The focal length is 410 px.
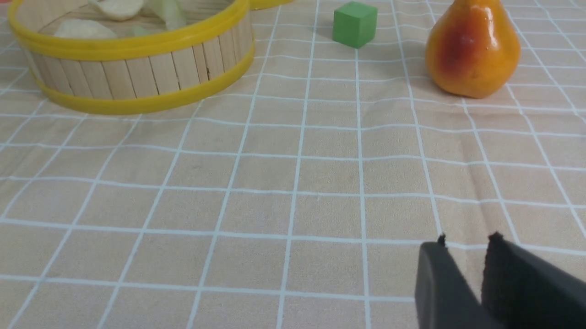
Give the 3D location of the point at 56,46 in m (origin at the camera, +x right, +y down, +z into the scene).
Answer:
(-0.195, -0.100, 0.342)

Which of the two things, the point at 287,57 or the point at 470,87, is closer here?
the point at 470,87

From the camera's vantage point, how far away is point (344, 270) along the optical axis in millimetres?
252

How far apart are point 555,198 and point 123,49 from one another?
34.7cm

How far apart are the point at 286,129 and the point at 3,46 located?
370 mm

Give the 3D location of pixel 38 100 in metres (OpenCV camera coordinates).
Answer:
(-0.243, -0.065, 0.398)

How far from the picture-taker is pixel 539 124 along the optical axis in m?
0.358

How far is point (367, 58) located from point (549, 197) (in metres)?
0.232

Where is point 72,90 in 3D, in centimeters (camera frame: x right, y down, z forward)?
(-19.6, -7.0, 37.1)

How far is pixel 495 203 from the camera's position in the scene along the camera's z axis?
0.956 ft

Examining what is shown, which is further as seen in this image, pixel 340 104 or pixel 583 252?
pixel 340 104

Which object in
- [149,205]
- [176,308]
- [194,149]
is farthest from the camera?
[194,149]

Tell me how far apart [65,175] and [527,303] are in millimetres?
318

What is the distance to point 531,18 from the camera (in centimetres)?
52.0

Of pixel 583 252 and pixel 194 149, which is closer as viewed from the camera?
pixel 583 252

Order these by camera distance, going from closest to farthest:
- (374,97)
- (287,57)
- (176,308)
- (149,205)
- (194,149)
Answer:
(176,308), (149,205), (194,149), (374,97), (287,57)

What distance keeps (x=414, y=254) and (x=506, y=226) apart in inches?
2.68

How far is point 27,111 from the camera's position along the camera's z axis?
0.384 metres

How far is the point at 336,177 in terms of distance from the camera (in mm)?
313

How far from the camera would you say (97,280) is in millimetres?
249

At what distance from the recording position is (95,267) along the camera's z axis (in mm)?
256

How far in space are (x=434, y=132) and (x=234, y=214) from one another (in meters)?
0.183

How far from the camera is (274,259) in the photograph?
0.846 feet
